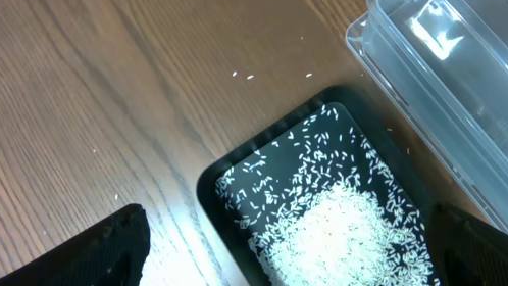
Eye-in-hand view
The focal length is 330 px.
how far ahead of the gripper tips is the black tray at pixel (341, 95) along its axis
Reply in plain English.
Looking down the gripper's axis, the fingertips are behind the black tray by 26.8 centimeters.
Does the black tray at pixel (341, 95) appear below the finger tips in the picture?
No.
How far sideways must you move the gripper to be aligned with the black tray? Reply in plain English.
The left/right gap between the gripper fingers and the black tray measures 6.5 centimeters to the right.
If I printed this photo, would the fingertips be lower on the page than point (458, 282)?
No.
